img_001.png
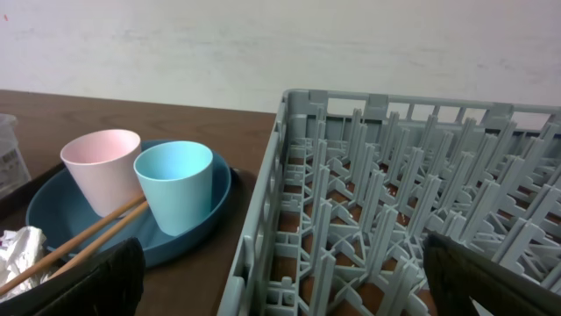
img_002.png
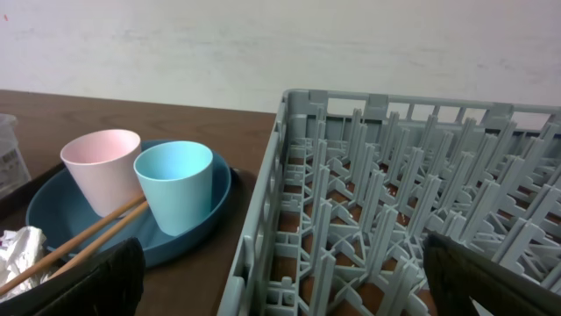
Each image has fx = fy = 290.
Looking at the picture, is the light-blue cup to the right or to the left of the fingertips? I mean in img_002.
left
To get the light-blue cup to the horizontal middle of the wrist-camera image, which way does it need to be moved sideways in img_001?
right
